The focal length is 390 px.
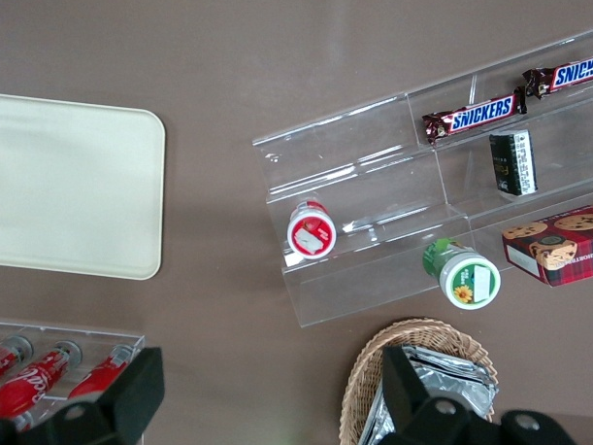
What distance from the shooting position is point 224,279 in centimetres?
59.3

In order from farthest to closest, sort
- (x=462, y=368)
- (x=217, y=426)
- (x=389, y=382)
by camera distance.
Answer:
(x=217, y=426)
(x=462, y=368)
(x=389, y=382)

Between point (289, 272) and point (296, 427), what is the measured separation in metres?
0.288

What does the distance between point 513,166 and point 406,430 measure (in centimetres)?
42.2

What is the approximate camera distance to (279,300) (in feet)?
1.958

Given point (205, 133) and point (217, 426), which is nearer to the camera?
point (205, 133)

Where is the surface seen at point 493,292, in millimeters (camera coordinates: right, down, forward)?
(182, 65, 356)

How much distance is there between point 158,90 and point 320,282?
0.346 metres

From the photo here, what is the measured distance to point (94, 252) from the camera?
59.0 centimetres

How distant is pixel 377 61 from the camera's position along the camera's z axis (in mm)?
519

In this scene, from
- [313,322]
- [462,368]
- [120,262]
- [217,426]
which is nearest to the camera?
[313,322]

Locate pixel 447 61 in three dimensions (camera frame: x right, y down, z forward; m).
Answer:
(0.204, -0.217, 0.517)

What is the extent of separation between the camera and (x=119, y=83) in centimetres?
53.9

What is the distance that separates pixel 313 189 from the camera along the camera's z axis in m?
0.556

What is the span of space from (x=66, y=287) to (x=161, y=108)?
1.036 ft

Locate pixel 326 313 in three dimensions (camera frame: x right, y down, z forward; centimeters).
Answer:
(3.8, 11.5, 49.0)

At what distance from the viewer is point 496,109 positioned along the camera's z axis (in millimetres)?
466

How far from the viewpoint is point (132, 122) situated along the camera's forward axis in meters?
0.549

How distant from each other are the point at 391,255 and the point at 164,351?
1.354ft

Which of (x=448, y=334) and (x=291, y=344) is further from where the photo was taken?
(x=291, y=344)

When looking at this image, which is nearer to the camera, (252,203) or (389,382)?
(389,382)

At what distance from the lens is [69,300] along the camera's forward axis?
61.1cm

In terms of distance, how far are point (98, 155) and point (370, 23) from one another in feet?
1.386
